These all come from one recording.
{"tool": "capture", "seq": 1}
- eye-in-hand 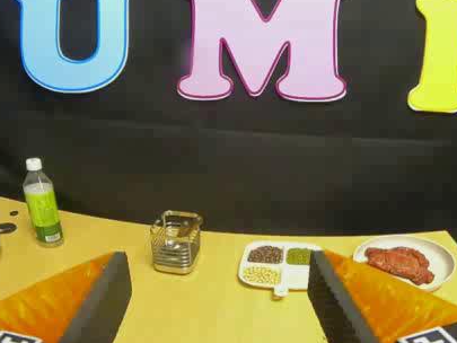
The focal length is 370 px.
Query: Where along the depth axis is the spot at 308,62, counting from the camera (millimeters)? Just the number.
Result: 713
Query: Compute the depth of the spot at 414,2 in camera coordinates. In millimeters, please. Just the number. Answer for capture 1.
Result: 644
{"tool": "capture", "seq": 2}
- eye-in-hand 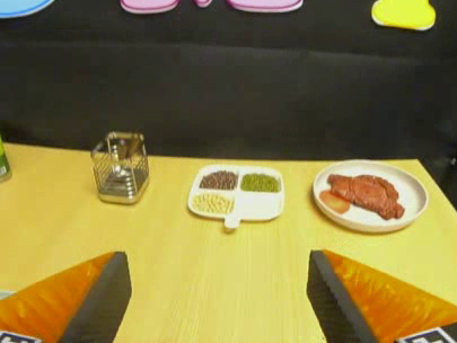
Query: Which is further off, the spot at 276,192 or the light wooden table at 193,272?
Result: spot at 276,192
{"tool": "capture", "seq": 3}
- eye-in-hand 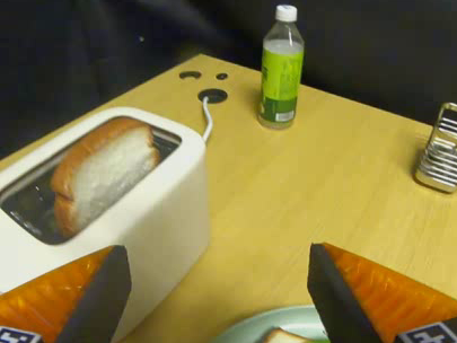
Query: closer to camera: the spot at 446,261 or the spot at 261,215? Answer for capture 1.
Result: spot at 446,261
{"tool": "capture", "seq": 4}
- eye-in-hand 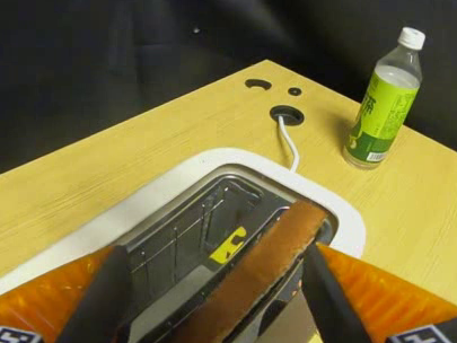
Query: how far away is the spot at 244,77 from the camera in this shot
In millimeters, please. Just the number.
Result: 659
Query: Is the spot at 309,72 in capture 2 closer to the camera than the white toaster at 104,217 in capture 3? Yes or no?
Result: no
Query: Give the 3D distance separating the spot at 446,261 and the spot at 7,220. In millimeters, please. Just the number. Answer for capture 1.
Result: 952
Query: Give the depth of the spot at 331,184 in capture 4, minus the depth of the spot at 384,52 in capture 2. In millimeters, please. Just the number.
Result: -223
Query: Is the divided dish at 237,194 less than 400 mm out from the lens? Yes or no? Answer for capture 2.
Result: no
